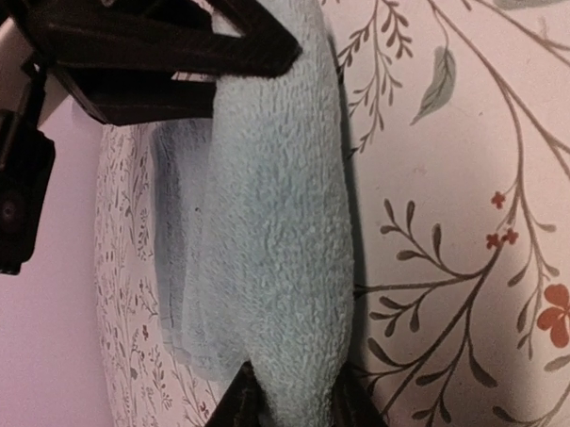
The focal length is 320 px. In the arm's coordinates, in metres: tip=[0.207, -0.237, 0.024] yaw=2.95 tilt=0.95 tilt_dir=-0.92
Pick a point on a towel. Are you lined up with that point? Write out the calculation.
Towel: pixel (253, 245)
Spot straight below the gripper: (339, 359)
Error right in the picture: about -0.004 m
Error up in the picture: about 0.042 m
Picture right, in the arm's axes = (cos(yaw), sin(yaw)) = (cos(2.95), sin(2.95)) = (-0.982, 0.190)
Picture up, in the arm's axes = (-sin(yaw), cos(yaw)) = (-0.190, -0.982)
Move = error right * picture right + error up * picture up = -0.004 * (-0.982, 0.190) + 0.042 * (-0.190, -0.982) = (-0.004, -0.042) m
Goal = tip + move = (0.207, -0.237) + (-0.004, -0.042) = (0.203, -0.279) m
Distance to move = sqrt((-0.004)^2 + (-0.042)^2) = 0.042 m
Lined up (within 0.02 m)? 0.042 >= 0.02, so no
